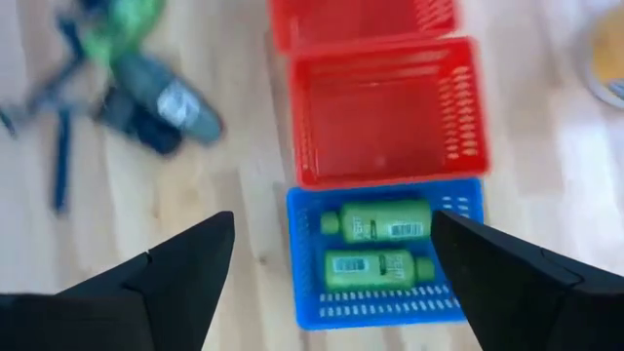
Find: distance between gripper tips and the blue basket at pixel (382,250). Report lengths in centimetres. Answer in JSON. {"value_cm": 19.5}
